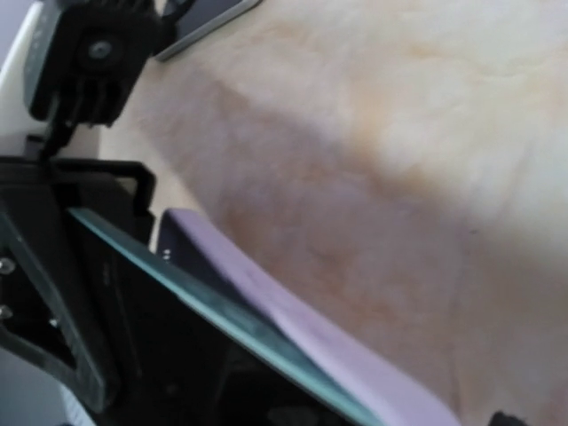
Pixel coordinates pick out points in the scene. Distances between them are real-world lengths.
The point at [130, 377] to the point at [205, 389], how far?
approximately 4.1 centimeters
Say the depth of the point at [112, 155].
approximately 40.9 centimeters
If you stretched a string from the point at [150, 296] straight to the point at [232, 297], how long would it be?
approximately 2.1 centimeters
Looking at this photo, what's the depth of the point at [150, 296]?
approximately 10.9 centimeters
what is distance between the point at [335, 103] and the point at [112, 155]
approximately 26.9 centimeters
What's the camera depth reading for the point at [130, 377]?
approximately 12.0 centimeters
Can you tell me whether the point at [232, 297] or the point at [324, 80] is closer to the camera?
the point at [232, 297]
